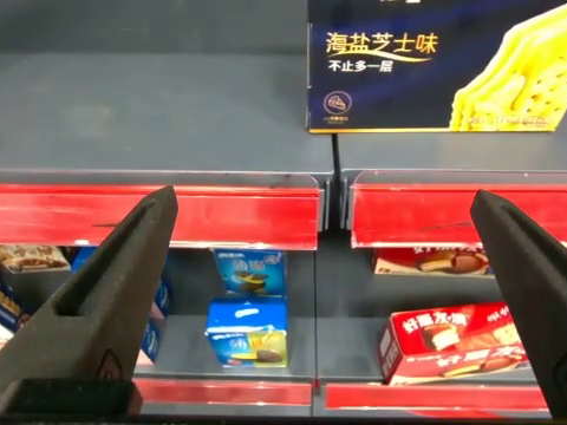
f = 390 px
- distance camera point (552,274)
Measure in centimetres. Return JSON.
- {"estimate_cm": 8.5}
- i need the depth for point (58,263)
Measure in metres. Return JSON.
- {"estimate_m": 0.646}
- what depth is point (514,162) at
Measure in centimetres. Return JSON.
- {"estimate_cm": 22.5}
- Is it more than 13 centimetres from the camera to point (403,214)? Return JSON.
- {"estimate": true}
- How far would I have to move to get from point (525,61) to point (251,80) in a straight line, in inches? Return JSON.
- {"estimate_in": 7.1}
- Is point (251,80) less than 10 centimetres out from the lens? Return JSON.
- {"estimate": false}
